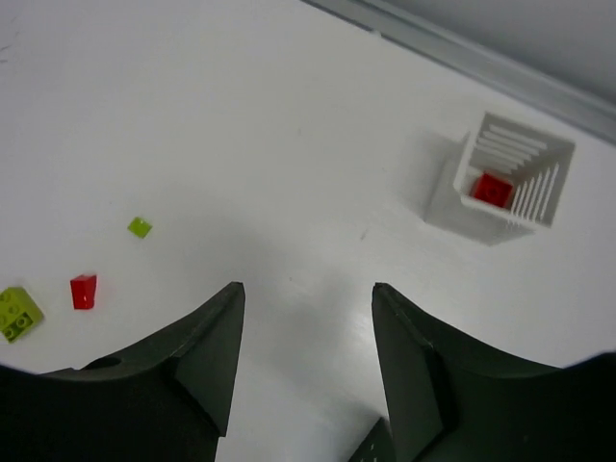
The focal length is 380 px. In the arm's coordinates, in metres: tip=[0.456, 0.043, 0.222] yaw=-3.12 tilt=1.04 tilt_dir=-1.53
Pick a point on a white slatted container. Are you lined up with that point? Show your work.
White slatted container: pixel (505, 148)
Where the gripper would land if it went straight down: (317, 300)
Error right in the image ≈ 0.171 m
Error up in the image ≈ 0.133 m
Image right, in the arm's axes = (cos(yaw), sin(yaw)) = (cos(-3.12), sin(-3.12)) = (-1.000, -0.022)
Image up, in the arm's axes = (-sin(yaw), cos(yaw)) = (0.022, -1.000)
Move = error right · image right + error up · image up = 0.171 · (-1.000, -0.022) + 0.133 · (0.022, -1.000) = (-0.168, -0.137) m
New position = tip + move = (0.456, 0.043) + (-0.168, -0.137) = (0.288, -0.094) m
Distance to move = √((-0.168)² + (-0.137)²) = 0.217 m
Lined up (within 0.02 m)? 0.217 ≥ 0.02, so no
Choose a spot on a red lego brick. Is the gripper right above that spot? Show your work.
Red lego brick: pixel (84, 284)
Where the gripper would land if it went straight down: (317, 300)
Error right in the image ≈ -0.234 m
Error up in the image ≈ 0.016 m
Image right, in the arm's axes = (cos(yaw), sin(yaw)) = (cos(-3.12), sin(-3.12)) = (-1.000, -0.022)
Image up, in the arm's axes = (-sin(yaw), cos(yaw)) = (0.022, -1.000)
Move = error right · image right + error up · image up = -0.234 · (-1.000, -0.022) + 0.016 · (0.022, -1.000) = (0.234, -0.011) m
New position = tip + move = (0.456, 0.043) + (0.234, -0.011) = (0.690, 0.032) m
Distance to move = √(0.234² + (-0.011)²) = 0.234 m
Lined up (within 0.02 m)? 0.234 ≥ 0.02, so no
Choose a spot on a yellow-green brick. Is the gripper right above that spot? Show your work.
Yellow-green brick: pixel (20, 313)
Where the gripper would land if it went straight down: (317, 300)
Error right in the image ≈ -0.294 m
Error up in the image ≈ -0.012 m
Image right, in the arm's axes = (cos(yaw), sin(yaw)) = (cos(-3.12), sin(-3.12)) = (-1.000, -0.022)
Image up, in the arm's axes = (-sin(yaw), cos(yaw)) = (0.022, -1.000)
Move = error right · image right + error up · image up = -0.294 · (-1.000, -0.022) + (-0.012) · (0.022, -1.000) = (0.294, 0.018) m
New position = tip + move = (0.456, 0.043) + (0.294, 0.018) = (0.750, 0.061) m
Distance to move = √(0.294² + 0.018²) = 0.295 m
Lined up (within 0.02 m)? 0.295 ≥ 0.02, so no
